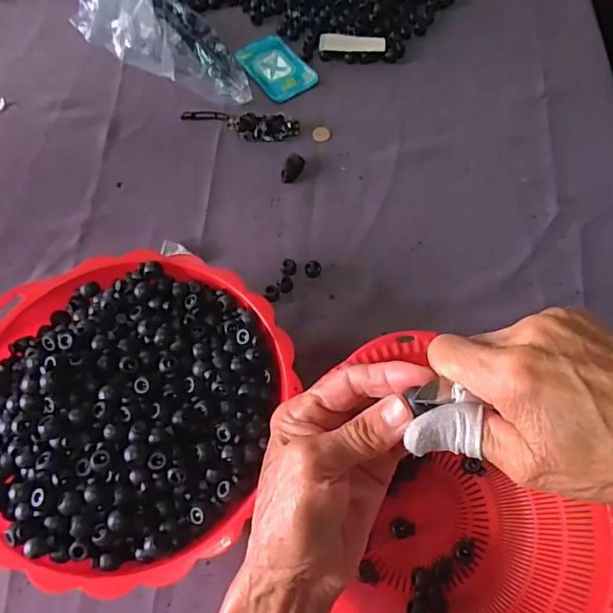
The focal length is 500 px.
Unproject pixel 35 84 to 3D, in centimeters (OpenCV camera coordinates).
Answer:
(-31.3, -25.7, 59.6)

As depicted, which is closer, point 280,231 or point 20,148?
point 280,231

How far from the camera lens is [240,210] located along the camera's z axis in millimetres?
524

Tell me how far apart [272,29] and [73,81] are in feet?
0.81

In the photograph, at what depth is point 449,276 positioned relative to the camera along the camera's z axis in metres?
0.49

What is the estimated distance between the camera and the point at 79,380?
370 millimetres

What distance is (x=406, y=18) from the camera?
63.1 cm

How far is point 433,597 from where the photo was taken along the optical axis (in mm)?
366

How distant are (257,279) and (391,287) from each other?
131 mm

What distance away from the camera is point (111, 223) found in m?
0.52

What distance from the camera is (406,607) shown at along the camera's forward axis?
36.1 cm

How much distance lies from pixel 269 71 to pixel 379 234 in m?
0.26

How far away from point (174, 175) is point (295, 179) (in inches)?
5.15

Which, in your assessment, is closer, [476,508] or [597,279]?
[476,508]

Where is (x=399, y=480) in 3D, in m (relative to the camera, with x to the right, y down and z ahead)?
(0.076, 0.141, 0.396)

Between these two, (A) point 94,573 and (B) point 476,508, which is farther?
(B) point 476,508

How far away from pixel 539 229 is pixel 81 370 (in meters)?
0.45

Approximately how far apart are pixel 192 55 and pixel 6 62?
23.1 cm

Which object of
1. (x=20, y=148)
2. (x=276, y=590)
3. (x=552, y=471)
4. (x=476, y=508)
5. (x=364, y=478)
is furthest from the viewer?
(x=20, y=148)

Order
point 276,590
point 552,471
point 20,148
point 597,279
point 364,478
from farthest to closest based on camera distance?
point 20,148, point 597,279, point 364,478, point 276,590, point 552,471

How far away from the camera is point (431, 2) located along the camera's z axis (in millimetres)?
644

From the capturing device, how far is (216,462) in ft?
1.17

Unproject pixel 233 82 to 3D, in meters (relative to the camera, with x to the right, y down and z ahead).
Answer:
(-0.084, -0.258, 0.586)
